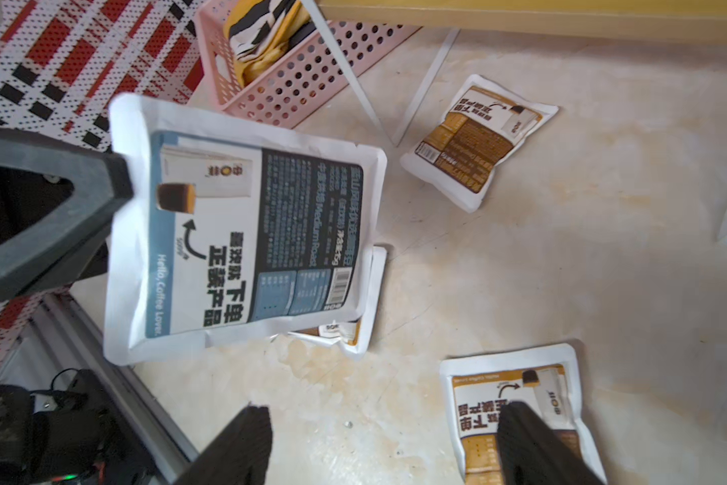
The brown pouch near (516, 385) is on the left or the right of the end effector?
right
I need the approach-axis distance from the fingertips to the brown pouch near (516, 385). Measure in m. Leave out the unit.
0.111
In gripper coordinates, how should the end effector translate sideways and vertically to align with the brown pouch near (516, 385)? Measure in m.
right 0.096; down 0.108
